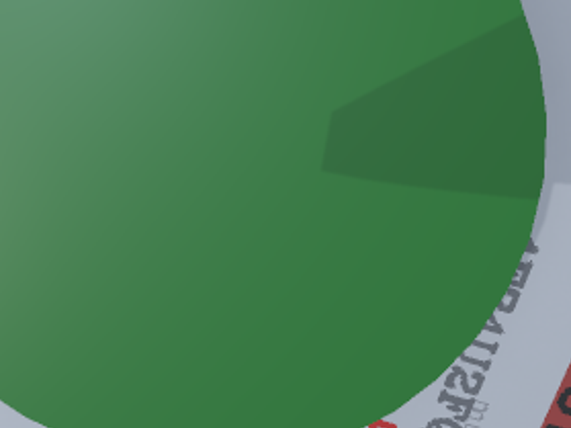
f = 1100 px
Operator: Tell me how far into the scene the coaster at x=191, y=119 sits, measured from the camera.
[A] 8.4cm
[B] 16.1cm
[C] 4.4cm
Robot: B
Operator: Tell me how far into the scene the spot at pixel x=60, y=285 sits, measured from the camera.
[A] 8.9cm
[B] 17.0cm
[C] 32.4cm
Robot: B
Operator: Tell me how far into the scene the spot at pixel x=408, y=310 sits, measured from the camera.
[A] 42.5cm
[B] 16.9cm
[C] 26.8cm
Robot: B
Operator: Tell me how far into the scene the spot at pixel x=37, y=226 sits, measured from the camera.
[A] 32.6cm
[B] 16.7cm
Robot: B
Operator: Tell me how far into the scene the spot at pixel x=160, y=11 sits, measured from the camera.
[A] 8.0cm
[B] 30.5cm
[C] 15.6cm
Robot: C
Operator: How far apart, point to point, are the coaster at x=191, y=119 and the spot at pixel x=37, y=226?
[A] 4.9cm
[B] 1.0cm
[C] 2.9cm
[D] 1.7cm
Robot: C
